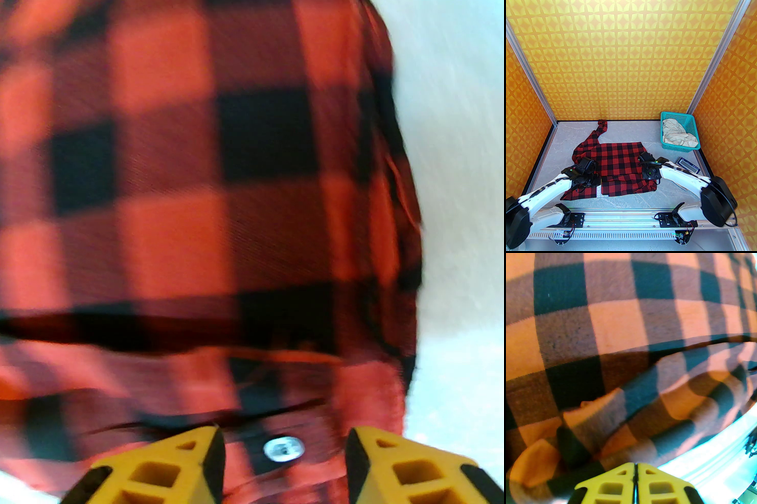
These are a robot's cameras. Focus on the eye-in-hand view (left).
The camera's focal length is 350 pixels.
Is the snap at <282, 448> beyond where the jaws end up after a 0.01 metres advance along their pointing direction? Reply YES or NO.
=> YES
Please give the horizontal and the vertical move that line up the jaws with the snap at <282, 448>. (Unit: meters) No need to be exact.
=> 0.00 metres to the right and 0.05 metres down
